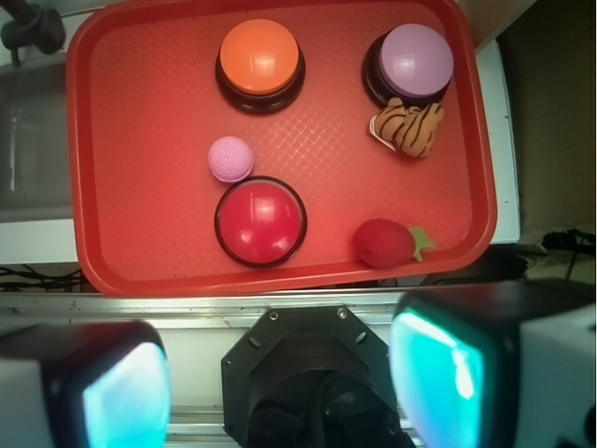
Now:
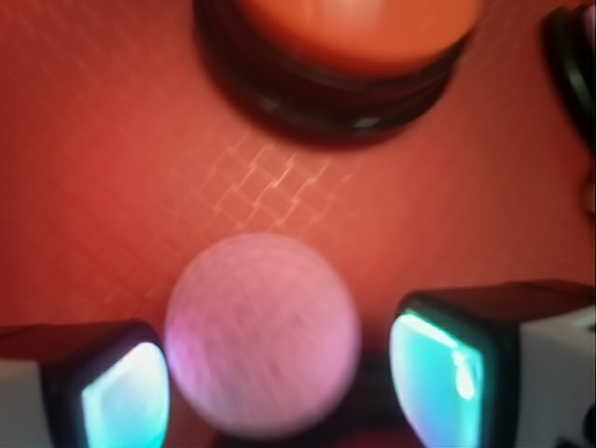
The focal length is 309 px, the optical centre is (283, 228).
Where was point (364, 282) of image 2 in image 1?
[277, 158]
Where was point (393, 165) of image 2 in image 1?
[290, 120]
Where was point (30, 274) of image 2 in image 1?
[175, 153]
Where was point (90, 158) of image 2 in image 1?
[192, 119]
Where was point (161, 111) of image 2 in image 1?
[213, 104]
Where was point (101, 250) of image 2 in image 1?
[196, 146]
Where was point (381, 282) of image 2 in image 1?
[283, 159]
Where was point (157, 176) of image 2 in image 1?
[212, 125]
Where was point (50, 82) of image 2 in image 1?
[178, 95]
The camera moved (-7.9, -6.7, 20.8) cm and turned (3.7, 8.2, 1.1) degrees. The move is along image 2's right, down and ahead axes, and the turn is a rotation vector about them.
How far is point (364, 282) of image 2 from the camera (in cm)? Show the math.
Same point in image 1: (277, 158)
Lens distortion: small
Without the rotation = (277, 158) rotated by (-3.7, -8.2, -1.1) degrees = (232, 178)
Disparity in x = 232 - 364 = -132 px
Pixels from centre = 232 - 283 = -51 px
Depth = (focal length * move right - pixels from centre * move ahead) / disparity = (309 * (-7.9) - (-51) * 20.8) / (-132) = (-2441.1 - (-1060.8)) / (-132) = -1380.3 / (-132) = 10.5 cm
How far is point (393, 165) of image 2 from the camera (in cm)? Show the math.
Same point in image 1: (290, 120)
Lens distortion: small
Without the rotation = (290, 120) rotated by (-3.7, -8.2, -1.1) degrees = (244, 142)
Disparity in x = 244 - 393 = -149 px
Pixels from centre = 244 - 283 = -39 px
Depth = (focal length * move right - pixels from centre * move ahead) / disparity = (309 * (-7.9) - (-39) * 20.8) / (-149) = (-2441.1 - (-811.2)) / (-149) = -1629.9 / (-149) = 10.9 cm
